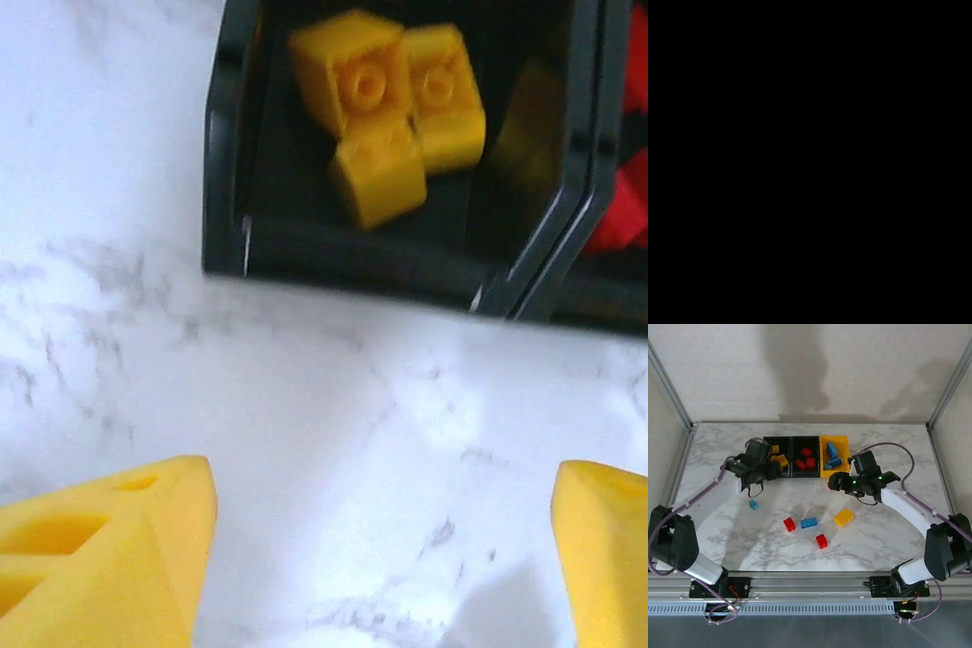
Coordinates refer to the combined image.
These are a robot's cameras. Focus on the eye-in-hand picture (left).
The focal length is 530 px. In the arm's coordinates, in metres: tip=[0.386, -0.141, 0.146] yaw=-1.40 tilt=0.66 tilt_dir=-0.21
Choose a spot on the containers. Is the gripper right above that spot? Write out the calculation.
Containers: pixel (356, 261)
Where the gripper would land: (298, 418)
Gap right in the image ≈ 0.014 m
Gap up in the image ≈ 0.060 m
Image right, in the arm's axes = (cos(yaw), sin(yaw)) = (cos(-1.40), sin(-1.40)) = (0.170, -0.985)
Image up, in the arm's axes = (-sin(yaw), cos(yaw)) = (0.985, 0.170)
Move = gap right × image right + gap up × image up = 0.014 × (0.170, -0.985) + 0.060 × (0.985, 0.170) = (0.061, -0.004) m
Target = tip + move = (0.386, -0.141) + (0.061, -0.004) = (0.447, -0.145) m
Distance to move = √(0.061² + (-0.004)²) = 0.061 m
Lined up (within 0.02 m)? 0.061 ≥ 0.02, so no
